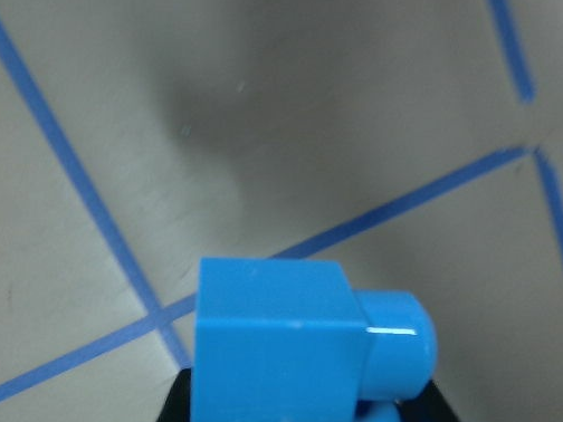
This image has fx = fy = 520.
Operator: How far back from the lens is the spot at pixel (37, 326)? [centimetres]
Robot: about 31.7 centimetres
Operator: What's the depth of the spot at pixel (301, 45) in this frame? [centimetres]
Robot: about 28.2 centimetres
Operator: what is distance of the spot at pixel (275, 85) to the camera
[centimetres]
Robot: about 28.7 centimetres
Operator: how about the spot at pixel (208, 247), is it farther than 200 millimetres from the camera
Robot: yep
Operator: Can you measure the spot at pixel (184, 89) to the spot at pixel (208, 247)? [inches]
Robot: about 3.7 inches
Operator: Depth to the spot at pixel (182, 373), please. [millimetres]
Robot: about 148 millimetres
